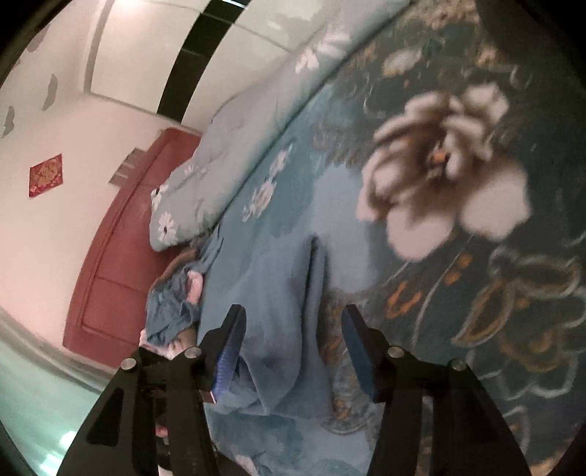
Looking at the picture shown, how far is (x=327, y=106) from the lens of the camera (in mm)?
335

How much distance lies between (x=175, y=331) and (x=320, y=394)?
1.785 feet

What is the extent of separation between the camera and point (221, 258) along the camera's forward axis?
600mm

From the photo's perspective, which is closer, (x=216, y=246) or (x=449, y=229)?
(x=449, y=229)

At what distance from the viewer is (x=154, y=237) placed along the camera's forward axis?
3.119 feet

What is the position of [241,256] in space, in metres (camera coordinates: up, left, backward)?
(-0.011, 0.101, -0.447)

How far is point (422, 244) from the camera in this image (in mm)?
122

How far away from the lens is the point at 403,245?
135 millimetres

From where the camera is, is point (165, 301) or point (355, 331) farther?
point (165, 301)

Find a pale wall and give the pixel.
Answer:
(55, 220)

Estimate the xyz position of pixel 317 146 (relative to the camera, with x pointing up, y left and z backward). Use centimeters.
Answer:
(15.9, -3.8, -31.3)

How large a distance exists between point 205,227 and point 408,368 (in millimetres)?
894

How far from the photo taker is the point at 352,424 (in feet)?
0.377

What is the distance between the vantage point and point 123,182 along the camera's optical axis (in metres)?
1.184

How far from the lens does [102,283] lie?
815 mm

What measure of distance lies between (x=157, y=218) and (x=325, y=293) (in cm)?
104.4

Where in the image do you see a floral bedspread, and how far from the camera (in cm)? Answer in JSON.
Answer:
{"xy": [457, 205], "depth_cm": 10.5}

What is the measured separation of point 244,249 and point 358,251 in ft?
1.026
